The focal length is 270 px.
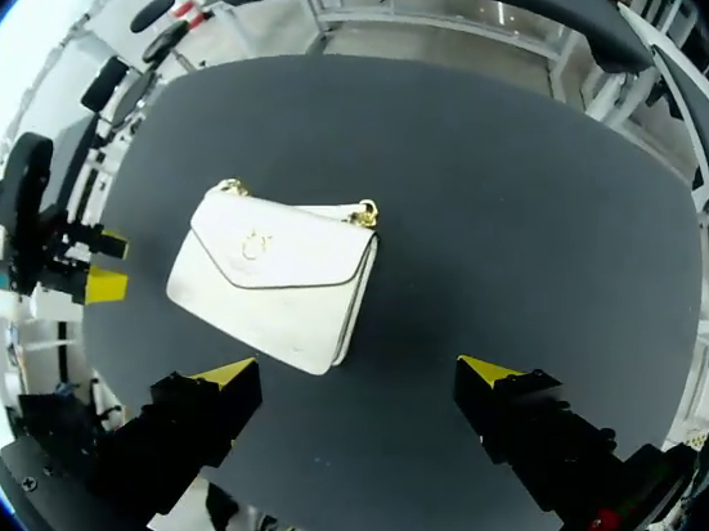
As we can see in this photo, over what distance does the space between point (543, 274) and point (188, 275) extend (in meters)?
0.371

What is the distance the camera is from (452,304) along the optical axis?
25.2cm

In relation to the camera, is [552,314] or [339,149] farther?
[339,149]

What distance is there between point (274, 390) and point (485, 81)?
1.574 feet

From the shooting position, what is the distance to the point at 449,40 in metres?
1.200

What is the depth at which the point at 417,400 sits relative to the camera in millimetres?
242

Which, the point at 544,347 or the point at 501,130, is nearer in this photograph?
the point at 544,347

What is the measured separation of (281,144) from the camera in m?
0.323

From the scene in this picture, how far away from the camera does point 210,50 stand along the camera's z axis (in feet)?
5.202

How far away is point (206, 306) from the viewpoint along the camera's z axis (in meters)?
0.238

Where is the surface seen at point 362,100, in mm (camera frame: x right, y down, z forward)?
(10, -216, 312)

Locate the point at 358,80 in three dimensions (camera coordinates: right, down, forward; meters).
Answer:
(0.005, -0.260, 0.320)

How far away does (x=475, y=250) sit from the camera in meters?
0.255

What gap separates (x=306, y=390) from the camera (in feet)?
0.874

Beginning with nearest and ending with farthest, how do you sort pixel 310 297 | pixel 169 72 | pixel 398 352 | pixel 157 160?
pixel 310 297 → pixel 398 352 → pixel 157 160 → pixel 169 72

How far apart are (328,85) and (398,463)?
486 mm

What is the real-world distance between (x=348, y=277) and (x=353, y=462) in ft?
0.685
